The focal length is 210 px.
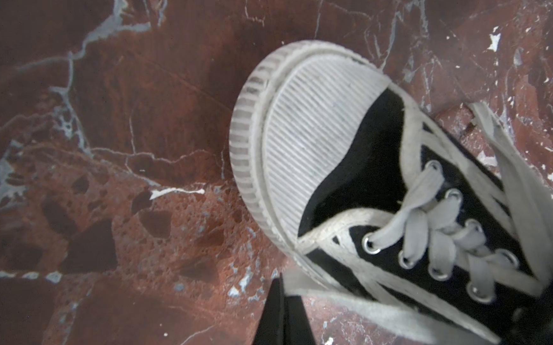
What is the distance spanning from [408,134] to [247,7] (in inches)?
3.93

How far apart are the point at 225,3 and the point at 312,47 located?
60 millimetres

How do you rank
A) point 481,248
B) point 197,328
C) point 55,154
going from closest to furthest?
point 481,248
point 55,154
point 197,328

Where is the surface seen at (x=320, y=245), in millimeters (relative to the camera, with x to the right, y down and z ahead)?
(19, 29, 90)

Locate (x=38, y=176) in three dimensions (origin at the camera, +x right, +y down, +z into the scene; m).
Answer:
(-0.113, 0.002, 0.107)

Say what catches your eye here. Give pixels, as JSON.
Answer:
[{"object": "flat white lace", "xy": [377, 311]}]

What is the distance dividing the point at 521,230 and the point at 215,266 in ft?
0.47

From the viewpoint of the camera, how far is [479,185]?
88mm

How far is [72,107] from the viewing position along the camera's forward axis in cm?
10.6

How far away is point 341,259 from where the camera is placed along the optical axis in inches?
3.60

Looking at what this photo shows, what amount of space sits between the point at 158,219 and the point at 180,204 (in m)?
0.01

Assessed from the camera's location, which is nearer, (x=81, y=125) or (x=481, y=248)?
(x=481, y=248)

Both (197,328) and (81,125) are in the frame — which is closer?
(81,125)

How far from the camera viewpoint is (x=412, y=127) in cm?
8.5

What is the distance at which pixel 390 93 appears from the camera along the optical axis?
8.8 centimetres

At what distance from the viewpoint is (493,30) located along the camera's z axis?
136 millimetres

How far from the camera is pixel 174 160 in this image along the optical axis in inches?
4.53

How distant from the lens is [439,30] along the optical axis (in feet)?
0.43
